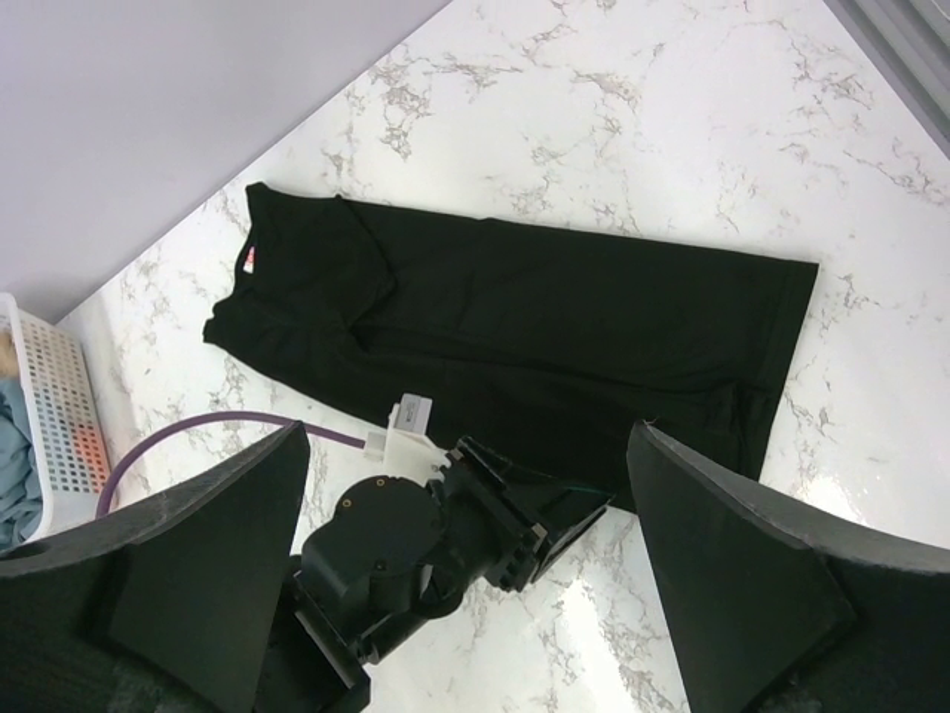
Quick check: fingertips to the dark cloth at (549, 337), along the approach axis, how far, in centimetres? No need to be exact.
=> 25
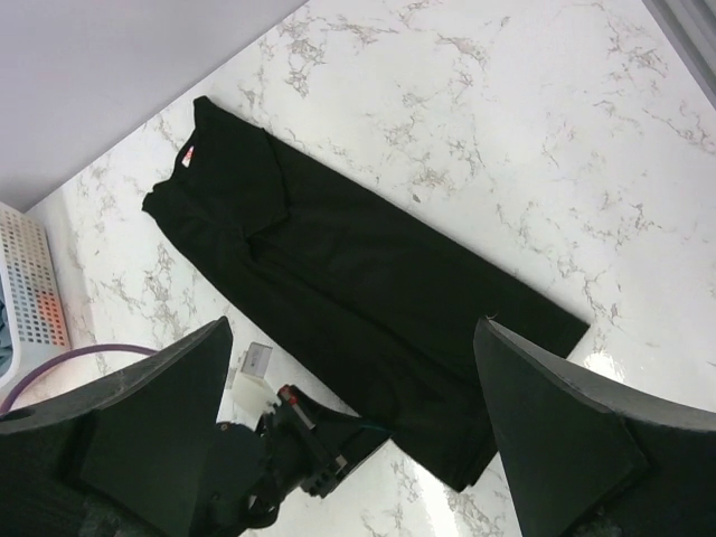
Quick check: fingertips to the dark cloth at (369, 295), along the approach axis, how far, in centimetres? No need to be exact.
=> 22
